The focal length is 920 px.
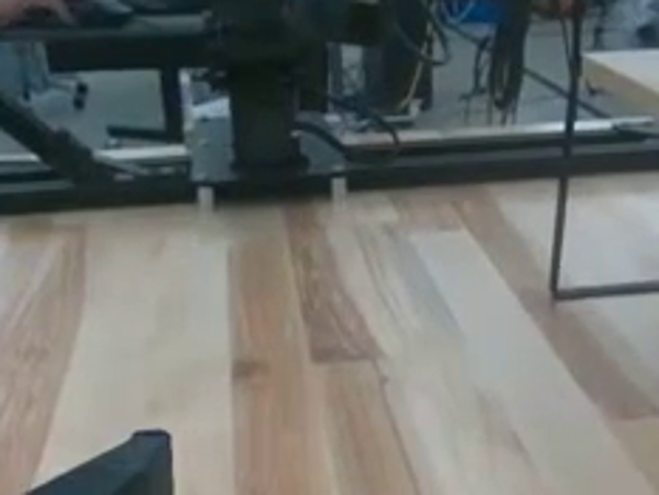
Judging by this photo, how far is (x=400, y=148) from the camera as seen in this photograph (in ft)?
2.647

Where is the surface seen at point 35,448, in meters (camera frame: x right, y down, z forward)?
(-0.137, 0.094, 0.428)

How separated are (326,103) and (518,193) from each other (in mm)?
174

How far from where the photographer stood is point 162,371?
494 mm

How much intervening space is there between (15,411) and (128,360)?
6.8cm

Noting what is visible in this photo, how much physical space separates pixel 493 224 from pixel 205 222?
218 mm

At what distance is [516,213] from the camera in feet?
2.305

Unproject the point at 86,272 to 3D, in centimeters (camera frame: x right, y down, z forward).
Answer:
(-16.2, 1.8, 62.4)

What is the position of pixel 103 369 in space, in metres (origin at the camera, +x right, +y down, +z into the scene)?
(-0.121, 0.066, 0.496)

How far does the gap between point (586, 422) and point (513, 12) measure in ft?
3.174

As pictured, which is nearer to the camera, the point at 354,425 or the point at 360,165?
the point at 354,425

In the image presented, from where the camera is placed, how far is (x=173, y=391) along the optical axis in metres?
0.471

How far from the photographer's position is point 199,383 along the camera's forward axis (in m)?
0.479

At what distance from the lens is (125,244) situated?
0.672 meters

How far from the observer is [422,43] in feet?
2.000

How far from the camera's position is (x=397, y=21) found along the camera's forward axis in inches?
23.24

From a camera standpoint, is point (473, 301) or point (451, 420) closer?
point (451, 420)

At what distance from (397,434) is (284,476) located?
0.060 metres

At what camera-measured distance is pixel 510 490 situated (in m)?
0.383

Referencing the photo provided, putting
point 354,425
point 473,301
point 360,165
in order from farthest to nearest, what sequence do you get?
point 360,165, point 473,301, point 354,425

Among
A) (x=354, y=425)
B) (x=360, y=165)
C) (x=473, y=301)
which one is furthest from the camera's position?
(x=360, y=165)

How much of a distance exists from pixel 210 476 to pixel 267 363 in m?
0.102
